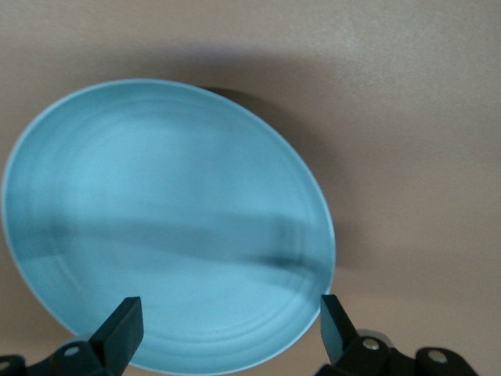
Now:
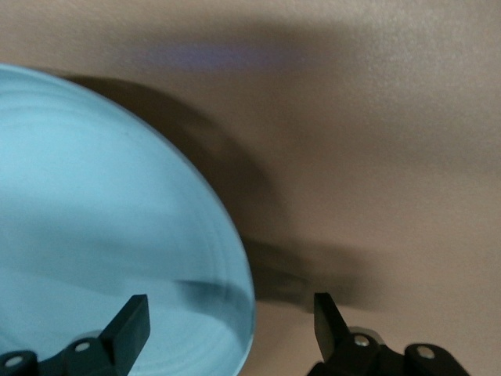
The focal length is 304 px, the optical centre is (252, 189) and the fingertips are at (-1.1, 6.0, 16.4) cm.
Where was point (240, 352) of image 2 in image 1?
[311, 310]
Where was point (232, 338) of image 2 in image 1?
[301, 299]
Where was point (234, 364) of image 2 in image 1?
[305, 321]
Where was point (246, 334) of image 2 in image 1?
[317, 294]
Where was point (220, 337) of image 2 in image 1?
[290, 298]
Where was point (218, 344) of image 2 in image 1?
[288, 305]
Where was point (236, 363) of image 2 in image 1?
[306, 320]
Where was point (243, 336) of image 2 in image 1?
[313, 296]
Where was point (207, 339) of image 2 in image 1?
[278, 301]
